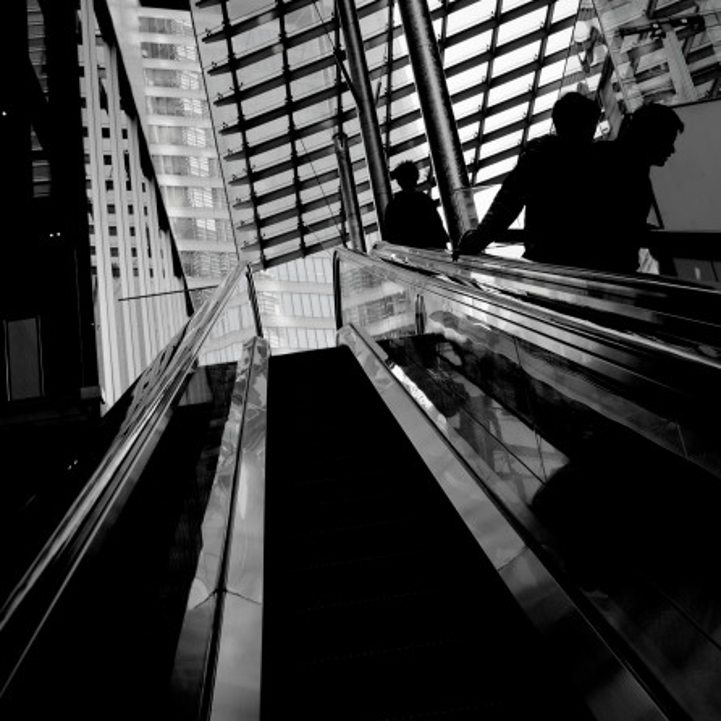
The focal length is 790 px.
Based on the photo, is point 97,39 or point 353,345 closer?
point 353,345

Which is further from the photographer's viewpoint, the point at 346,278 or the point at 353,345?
the point at 346,278

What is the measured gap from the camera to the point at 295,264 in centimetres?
4926

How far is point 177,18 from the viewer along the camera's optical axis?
25.7 meters

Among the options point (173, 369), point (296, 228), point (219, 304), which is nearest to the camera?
point (173, 369)

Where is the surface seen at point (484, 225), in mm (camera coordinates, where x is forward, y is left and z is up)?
(4362, -678, 747)

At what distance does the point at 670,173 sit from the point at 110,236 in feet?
20.4

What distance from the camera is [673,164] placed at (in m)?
7.21

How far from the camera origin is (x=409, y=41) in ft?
37.3

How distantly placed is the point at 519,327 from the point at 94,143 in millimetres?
6821

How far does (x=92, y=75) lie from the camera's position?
903 cm

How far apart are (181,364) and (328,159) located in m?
27.2

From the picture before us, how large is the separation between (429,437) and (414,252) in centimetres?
277

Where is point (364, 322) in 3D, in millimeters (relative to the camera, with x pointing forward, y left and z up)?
(8068, -37, 394)

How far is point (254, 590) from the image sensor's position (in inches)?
109

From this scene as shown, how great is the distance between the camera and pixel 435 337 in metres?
4.96

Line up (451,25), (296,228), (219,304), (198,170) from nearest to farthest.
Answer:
(219,304), (451,25), (296,228), (198,170)

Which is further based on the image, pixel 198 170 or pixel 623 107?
pixel 198 170

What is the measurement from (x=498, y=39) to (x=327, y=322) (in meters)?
31.8

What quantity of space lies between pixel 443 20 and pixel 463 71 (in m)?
2.97

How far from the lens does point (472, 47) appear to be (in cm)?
2439

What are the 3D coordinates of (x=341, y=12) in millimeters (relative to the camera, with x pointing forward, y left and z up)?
(18928, 449, 8595)

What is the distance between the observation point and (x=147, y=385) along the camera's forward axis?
2.73 meters
